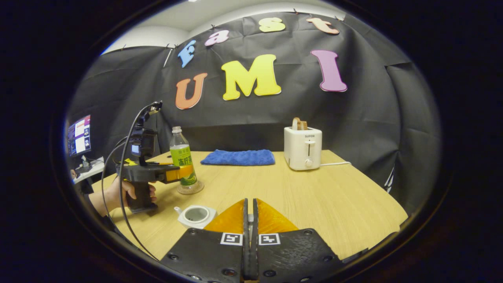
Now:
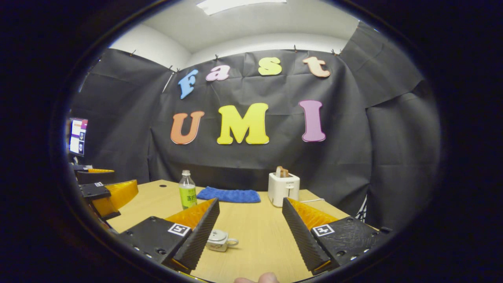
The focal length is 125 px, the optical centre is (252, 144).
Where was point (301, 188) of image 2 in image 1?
[323, 145]
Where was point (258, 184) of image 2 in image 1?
[273, 144]
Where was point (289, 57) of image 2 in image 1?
[291, 17]
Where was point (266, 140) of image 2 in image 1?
[278, 90]
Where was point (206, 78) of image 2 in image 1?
[205, 43]
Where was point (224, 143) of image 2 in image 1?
[230, 98]
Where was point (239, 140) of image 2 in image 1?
[246, 93]
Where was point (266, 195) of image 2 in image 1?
[282, 155]
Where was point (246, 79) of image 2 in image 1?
[248, 37]
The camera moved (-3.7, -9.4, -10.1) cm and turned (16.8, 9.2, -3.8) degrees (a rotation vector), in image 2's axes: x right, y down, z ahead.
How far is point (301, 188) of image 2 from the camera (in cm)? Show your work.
Match in image 1: (323, 145)
Lens distortion: too large to triangulate
Estimated depth: about 74.1 cm
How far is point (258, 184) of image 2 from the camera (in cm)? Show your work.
Match in image 1: (273, 144)
Lens distortion: too large to triangulate
Estimated depth: about 76.6 cm
